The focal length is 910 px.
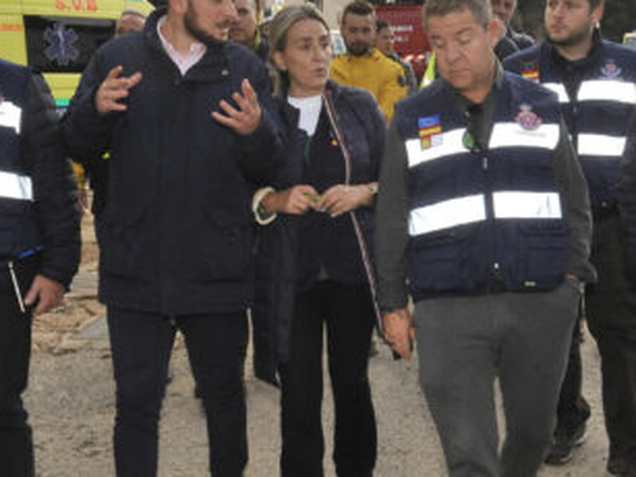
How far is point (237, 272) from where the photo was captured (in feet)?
10.1

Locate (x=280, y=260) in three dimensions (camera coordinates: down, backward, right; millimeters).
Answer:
(75, -3160, -130)

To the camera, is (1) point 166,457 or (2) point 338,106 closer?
(2) point 338,106

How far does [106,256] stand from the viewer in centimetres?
306

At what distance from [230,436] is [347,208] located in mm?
902

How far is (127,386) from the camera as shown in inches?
120

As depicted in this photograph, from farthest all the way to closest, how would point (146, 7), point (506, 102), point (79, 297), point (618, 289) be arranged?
point (146, 7), point (79, 297), point (618, 289), point (506, 102)

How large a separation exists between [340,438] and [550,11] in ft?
6.54

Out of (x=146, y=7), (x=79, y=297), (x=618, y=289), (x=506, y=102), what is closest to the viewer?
(x=506, y=102)

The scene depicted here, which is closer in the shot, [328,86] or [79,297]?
[328,86]

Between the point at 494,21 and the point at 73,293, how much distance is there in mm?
5193

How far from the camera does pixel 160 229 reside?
3004 mm

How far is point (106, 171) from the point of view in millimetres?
3078

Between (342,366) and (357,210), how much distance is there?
595 millimetres

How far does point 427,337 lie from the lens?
285 cm

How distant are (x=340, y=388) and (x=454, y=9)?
1475mm

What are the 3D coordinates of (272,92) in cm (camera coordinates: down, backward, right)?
(-52, -324, -16)

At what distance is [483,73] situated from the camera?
9.50 ft

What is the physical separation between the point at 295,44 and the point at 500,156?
943 mm

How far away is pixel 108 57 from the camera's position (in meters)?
3.02

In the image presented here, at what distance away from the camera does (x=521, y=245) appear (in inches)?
109

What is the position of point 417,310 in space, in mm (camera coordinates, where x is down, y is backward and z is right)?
(229, -2934, 320)

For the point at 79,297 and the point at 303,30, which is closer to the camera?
the point at 303,30
